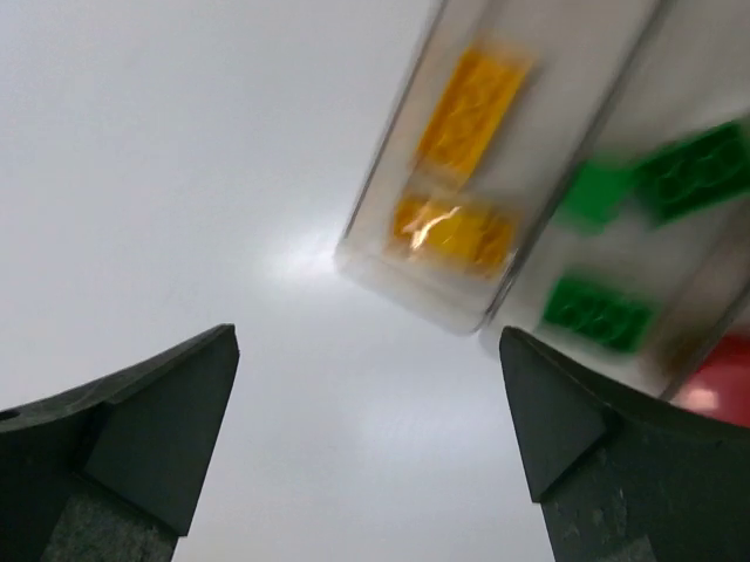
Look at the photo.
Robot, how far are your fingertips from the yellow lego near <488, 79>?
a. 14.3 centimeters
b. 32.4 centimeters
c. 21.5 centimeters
a.
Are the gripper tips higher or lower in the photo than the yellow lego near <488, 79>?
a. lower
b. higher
a.
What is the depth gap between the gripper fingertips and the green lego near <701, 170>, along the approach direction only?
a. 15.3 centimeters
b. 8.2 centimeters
b.
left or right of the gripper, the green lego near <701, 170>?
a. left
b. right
b.
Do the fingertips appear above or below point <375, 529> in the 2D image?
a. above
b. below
a.
